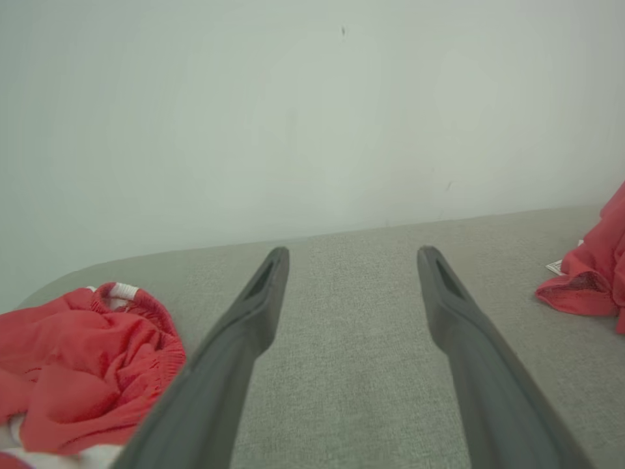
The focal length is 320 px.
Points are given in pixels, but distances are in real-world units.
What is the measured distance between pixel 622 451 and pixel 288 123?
0.515 meters

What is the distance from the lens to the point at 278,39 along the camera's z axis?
460 mm

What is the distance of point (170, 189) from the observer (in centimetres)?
54.5

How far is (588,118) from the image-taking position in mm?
513

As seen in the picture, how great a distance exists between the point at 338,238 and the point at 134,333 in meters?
0.242

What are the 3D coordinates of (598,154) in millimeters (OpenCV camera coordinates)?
(552, -158, 541)

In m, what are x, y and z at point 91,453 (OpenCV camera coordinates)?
(-0.113, 0.112, 0.163)

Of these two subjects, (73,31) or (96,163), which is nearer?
(73,31)

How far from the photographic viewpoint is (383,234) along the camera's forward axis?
15.75 inches

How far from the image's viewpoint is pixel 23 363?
0.265 meters

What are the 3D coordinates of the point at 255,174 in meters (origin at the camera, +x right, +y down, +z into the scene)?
(-0.092, -0.099, 0.540)

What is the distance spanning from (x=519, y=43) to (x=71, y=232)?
798 millimetres

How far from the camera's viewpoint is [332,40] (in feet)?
1.514

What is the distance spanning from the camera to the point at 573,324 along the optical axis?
22.5 centimetres

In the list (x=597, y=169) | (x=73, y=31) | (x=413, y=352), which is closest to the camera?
(x=413, y=352)

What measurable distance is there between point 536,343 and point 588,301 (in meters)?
0.064

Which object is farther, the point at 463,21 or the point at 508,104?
the point at 508,104

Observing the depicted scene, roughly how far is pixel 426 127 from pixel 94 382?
0.529 m

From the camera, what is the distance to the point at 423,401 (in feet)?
0.630

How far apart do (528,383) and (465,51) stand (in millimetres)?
553

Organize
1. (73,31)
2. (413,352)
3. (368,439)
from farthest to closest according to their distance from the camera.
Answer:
1. (73,31)
2. (413,352)
3. (368,439)

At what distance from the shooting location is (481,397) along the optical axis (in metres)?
0.060

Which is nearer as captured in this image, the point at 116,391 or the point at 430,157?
the point at 116,391
